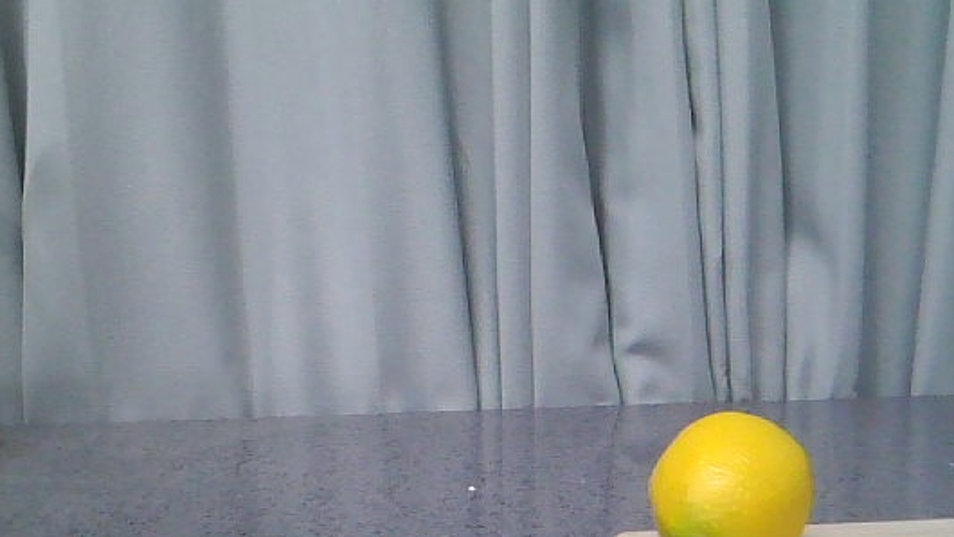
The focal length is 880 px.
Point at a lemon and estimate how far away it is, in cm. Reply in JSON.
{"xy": [731, 496], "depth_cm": 35.9}
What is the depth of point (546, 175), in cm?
71.8
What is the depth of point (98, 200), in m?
0.70
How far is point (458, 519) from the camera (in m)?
0.52
